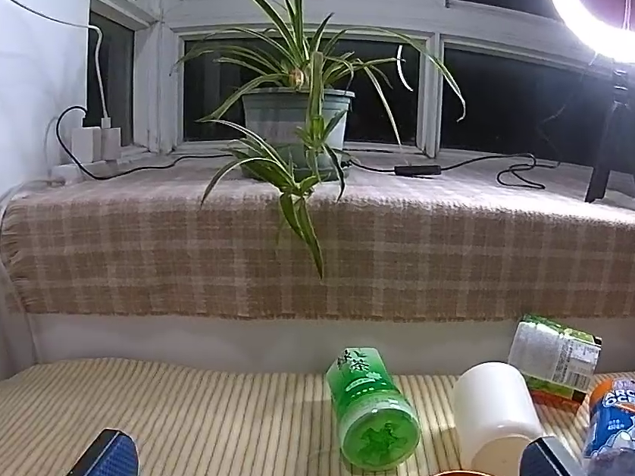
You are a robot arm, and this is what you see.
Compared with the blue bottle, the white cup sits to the left in the photo.
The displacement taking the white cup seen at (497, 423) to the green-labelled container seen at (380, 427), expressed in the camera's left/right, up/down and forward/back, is 3.5 inches left, 0.2 inches down and 1.0 inches forward.
